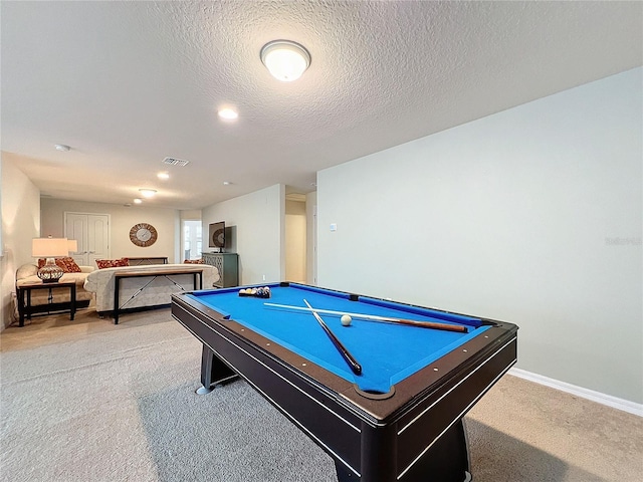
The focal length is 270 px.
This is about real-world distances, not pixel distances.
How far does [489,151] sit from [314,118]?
5.48 ft

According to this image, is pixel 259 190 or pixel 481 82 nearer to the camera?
pixel 481 82

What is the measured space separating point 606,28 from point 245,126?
8.70ft

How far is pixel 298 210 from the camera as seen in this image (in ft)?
24.5

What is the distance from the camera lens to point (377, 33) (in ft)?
5.08

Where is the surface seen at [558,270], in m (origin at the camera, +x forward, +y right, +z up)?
(2.16, 1.88, -0.24)

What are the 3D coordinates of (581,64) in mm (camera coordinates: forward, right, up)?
(1813, 1734, 1177)

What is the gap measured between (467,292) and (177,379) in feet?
8.99

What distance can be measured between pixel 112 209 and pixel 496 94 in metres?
9.51

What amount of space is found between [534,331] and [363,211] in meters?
2.24

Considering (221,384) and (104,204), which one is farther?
(104,204)

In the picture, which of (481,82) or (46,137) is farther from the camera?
(46,137)

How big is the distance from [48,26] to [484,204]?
3320 millimetres

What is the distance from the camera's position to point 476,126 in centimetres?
263

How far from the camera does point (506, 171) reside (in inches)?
95.9

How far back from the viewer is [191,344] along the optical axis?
2.99 meters

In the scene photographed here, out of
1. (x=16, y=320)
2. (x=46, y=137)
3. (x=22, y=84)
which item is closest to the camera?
(x=22, y=84)

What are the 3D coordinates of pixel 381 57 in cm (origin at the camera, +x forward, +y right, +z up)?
(174, 38, 118)

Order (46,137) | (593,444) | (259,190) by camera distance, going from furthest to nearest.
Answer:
(259,190) → (46,137) → (593,444)

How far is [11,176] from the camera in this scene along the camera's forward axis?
379cm

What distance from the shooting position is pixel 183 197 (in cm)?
692

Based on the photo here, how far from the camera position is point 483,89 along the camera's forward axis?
2.10m

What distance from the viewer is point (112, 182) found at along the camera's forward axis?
5121mm
